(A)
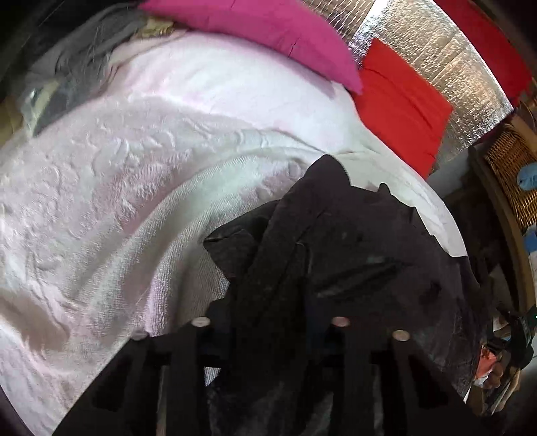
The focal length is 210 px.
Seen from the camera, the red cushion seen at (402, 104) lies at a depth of 44.0 centimetres.
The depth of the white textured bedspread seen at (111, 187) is 14.6 centimetres.
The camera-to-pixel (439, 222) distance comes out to 39.6 centimetres.
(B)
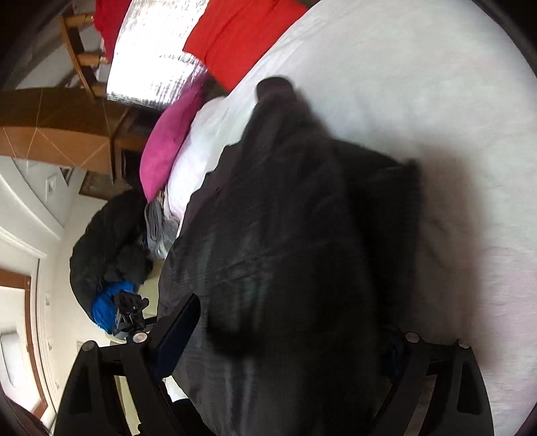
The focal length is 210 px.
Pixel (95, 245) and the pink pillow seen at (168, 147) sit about 61.8 centimetres from each other.
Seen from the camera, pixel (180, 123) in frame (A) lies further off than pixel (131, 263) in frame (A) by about 10.1 centimetres.
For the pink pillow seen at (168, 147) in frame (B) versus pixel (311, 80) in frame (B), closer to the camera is pixel (311, 80) in frame (B).
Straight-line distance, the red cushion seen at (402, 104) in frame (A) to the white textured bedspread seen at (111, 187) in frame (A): 72.2 centimetres.
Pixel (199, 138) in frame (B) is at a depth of 50.1 centimetres.
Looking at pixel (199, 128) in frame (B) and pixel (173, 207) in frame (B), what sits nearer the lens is pixel (199, 128) in frame (B).
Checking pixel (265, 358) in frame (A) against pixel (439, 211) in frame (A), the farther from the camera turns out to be pixel (439, 211) in frame (A).
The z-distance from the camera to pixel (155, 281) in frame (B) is 81.9 centimetres.
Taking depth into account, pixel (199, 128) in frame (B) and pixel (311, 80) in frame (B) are 45.2 centimetres apart.
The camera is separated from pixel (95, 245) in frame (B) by 68.5 centimetres.
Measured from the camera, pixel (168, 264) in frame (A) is 13.2 centimetres away.
